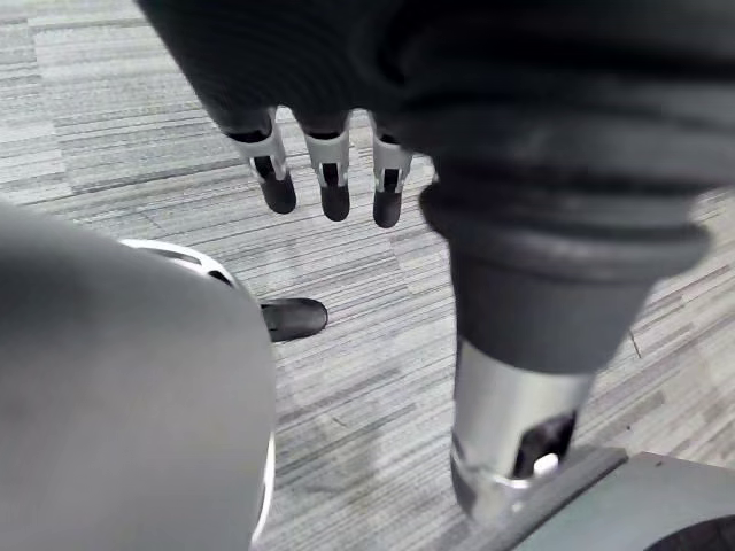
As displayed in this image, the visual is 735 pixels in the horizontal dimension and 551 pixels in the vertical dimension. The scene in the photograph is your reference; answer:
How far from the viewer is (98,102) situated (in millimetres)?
510

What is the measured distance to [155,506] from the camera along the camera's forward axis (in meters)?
0.129

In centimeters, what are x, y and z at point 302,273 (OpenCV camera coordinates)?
(-11.7, -2.1, 55.2)

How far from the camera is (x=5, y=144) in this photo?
46.3 cm

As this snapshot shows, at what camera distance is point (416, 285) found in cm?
60.9

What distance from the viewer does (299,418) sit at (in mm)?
508

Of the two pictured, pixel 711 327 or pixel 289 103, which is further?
pixel 711 327

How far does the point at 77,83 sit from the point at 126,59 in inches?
3.17

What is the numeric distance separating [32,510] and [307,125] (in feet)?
0.443

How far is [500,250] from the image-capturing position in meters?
0.049

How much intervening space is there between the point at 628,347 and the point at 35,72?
3.733ft

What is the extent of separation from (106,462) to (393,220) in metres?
0.167

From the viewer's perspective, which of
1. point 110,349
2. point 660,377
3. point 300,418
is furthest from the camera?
point 660,377

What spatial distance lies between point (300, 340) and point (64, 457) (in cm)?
42.7

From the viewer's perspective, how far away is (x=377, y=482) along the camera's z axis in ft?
1.714

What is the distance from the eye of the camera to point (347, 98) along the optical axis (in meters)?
0.055

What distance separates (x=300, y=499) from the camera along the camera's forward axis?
48.7cm

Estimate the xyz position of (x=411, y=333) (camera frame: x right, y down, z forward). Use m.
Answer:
(0.061, 0.079, 0.586)

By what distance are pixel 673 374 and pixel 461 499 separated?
89.9 cm

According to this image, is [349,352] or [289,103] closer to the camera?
[289,103]

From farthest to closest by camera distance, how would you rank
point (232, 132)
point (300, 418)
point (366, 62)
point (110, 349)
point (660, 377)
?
point (660, 377) > point (300, 418) > point (110, 349) > point (232, 132) > point (366, 62)

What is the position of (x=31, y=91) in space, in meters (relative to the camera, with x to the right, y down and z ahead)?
(-0.490, -0.280, 0.486)

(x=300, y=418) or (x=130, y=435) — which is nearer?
(x=130, y=435)
